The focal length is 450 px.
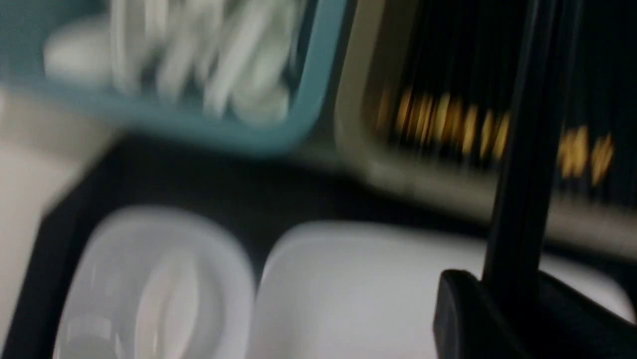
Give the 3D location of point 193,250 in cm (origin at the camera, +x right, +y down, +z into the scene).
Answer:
(-9.5, 4.4, 31.9)

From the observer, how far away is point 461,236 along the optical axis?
1.010 feet

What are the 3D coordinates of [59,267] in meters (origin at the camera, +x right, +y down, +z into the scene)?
(-0.189, 0.056, 0.320)

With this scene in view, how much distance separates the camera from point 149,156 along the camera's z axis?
1.112ft

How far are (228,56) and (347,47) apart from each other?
8.3 centimetres

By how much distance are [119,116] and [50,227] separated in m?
0.113

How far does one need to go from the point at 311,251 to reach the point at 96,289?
0.491ft

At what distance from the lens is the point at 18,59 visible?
11.59 inches

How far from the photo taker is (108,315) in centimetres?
31.1

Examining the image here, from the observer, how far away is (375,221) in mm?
315

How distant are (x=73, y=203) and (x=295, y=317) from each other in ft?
0.606

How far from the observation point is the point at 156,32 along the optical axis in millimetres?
313

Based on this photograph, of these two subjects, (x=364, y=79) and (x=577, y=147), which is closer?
(x=364, y=79)

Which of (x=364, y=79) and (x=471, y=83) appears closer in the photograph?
(x=364, y=79)

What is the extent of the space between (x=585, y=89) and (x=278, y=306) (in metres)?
0.258

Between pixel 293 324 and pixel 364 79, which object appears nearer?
pixel 364 79

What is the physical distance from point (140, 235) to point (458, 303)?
11.10 inches

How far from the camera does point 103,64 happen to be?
1.033 ft

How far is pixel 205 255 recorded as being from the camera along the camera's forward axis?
31.8 cm

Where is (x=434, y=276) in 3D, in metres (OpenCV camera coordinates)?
(0.070, 0.059, 0.300)

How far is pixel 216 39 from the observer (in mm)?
295
